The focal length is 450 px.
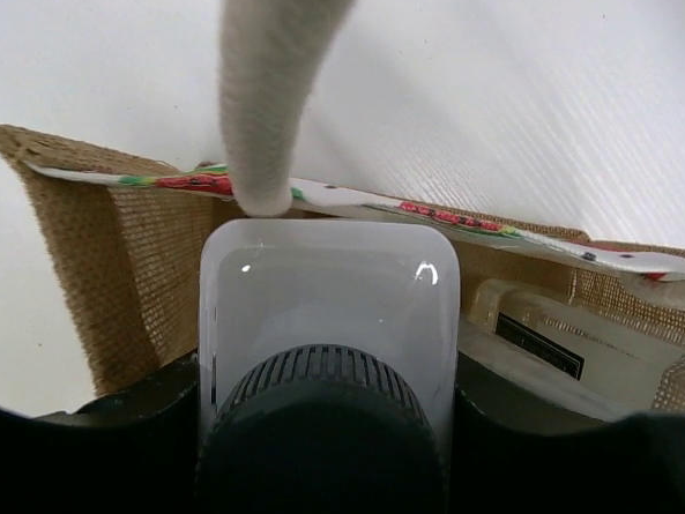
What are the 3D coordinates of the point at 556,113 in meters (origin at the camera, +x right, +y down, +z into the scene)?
(0.119, -0.080, 0.251)

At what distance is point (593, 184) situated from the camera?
0.837ft

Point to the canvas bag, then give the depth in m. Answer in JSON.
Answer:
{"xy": [74, 240], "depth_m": 0.102}

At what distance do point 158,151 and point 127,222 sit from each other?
134mm

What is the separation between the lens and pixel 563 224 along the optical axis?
25.6 cm

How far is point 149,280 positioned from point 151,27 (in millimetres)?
172

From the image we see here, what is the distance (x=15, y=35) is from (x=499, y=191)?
10.84 inches

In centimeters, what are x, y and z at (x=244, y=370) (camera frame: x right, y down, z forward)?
(-1.9, 2.2, 8.9)

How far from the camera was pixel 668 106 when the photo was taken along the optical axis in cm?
25.3

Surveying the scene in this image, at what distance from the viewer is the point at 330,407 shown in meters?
0.07

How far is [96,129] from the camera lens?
0.797ft

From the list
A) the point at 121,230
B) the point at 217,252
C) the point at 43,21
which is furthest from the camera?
the point at 43,21

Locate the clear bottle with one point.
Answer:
(327, 298)

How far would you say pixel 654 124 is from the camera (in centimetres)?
25.3

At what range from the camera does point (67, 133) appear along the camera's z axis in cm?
24.3

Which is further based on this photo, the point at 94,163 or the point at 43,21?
the point at 43,21

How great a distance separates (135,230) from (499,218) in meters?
0.19

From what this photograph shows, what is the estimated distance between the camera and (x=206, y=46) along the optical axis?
0.792 feet

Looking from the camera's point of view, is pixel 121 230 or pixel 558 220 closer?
pixel 121 230
